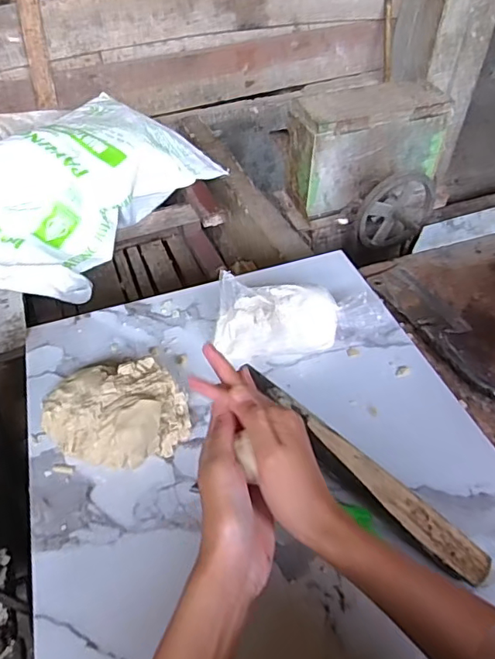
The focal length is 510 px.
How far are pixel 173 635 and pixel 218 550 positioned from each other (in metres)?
0.05

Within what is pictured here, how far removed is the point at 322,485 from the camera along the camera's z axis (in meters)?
0.38

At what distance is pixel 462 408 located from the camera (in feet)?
2.11

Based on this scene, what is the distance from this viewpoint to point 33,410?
648mm

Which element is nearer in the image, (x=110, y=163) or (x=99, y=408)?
(x=99, y=408)

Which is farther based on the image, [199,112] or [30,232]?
[199,112]

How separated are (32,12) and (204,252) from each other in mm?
803

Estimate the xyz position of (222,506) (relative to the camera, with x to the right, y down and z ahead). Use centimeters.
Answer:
(-1.7, 10.8, 35.0)

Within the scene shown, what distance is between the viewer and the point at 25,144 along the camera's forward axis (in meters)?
1.05

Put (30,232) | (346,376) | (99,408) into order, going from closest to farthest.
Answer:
(99,408)
(346,376)
(30,232)

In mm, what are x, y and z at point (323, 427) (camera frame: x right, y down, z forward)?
(82, 102, 591)

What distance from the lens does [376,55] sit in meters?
1.83

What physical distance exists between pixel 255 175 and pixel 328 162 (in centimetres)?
87.1

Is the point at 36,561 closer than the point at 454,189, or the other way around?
the point at 36,561

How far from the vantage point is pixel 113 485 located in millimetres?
585

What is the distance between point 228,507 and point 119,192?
88.7 centimetres

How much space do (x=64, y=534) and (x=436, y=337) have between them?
1.645 ft

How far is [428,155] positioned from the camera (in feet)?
3.82

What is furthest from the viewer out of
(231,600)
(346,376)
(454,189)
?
(454,189)

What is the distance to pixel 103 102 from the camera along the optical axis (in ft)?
4.30

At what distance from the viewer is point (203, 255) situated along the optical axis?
1330 mm

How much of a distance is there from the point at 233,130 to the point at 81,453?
1.43 m

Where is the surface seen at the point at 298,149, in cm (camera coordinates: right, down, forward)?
(11.2, -39.9, 108.7)
